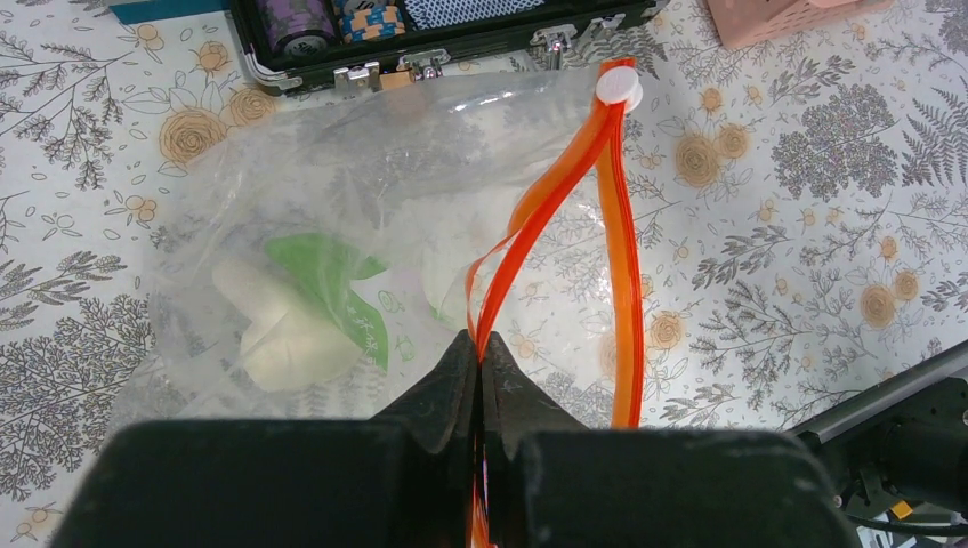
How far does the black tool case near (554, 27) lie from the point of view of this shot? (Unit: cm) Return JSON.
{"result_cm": 33.1}
